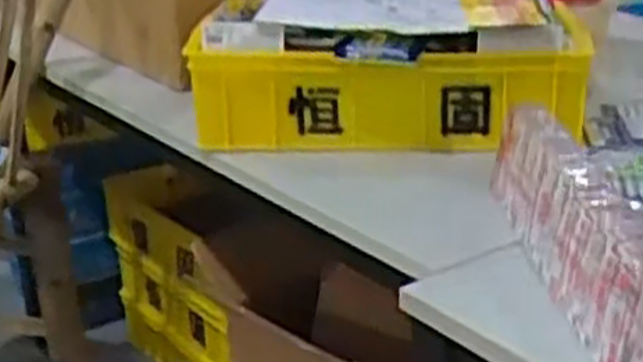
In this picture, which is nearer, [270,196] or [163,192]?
[270,196]

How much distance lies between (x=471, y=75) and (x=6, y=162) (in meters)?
0.940

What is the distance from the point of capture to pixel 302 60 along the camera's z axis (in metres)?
1.338

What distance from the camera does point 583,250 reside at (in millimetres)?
920

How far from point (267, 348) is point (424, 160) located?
0.417 meters

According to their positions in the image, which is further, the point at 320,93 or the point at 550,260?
the point at 320,93

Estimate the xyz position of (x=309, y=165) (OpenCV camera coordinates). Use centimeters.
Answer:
(-1.7, -2.1, 141.9)

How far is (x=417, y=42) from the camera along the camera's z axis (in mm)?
1332

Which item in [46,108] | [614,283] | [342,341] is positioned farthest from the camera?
[46,108]

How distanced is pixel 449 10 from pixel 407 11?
0.062m

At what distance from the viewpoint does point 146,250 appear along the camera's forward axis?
230.2 centimetres

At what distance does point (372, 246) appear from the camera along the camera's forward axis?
3.783ft

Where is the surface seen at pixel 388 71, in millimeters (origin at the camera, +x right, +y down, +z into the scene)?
(86, -140, 1304)

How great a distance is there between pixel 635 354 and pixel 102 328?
1862 mm

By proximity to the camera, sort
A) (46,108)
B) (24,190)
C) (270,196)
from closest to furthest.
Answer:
(270,196)
(24,190)
(46,108)

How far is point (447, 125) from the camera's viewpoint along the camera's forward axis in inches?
53.34

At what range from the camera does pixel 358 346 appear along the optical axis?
1.705m

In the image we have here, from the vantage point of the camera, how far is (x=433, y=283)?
3.350ft

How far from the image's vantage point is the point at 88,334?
2.426m

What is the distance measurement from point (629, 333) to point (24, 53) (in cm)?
132.8

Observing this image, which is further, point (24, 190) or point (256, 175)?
point (24, 190)

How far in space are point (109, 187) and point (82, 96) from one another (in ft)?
1.570

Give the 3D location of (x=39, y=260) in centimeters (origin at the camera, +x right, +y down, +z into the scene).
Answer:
(-58.6, 16.6, 214.2)
